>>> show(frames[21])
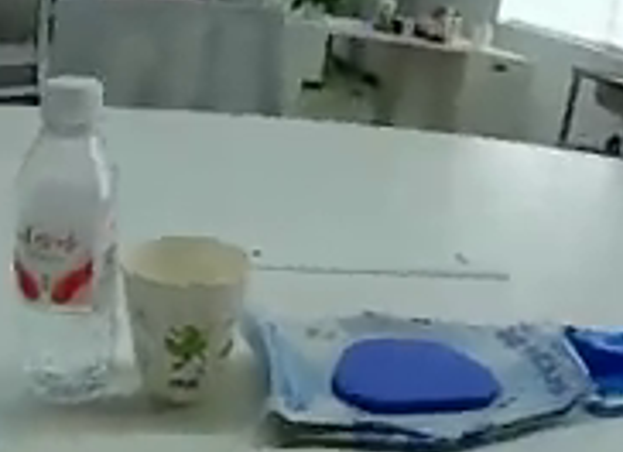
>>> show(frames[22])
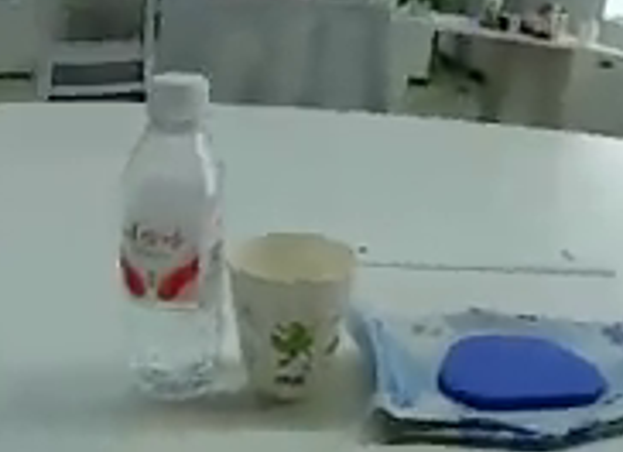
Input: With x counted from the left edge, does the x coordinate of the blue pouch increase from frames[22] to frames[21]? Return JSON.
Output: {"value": "no"}
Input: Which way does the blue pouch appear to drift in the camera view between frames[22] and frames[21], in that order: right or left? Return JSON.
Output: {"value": "left"}
